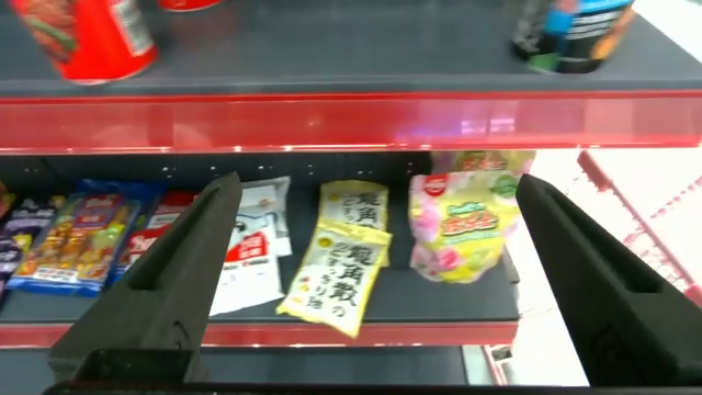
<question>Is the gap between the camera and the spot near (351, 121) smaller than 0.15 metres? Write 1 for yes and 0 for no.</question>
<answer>0</answer>
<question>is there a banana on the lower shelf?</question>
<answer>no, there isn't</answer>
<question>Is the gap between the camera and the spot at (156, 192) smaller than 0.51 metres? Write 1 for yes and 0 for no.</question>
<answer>0</answer>
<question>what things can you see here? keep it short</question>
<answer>snack bags, cans, shelves, gripper fingers</answer>
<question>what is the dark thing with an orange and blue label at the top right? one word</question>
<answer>can</answer>
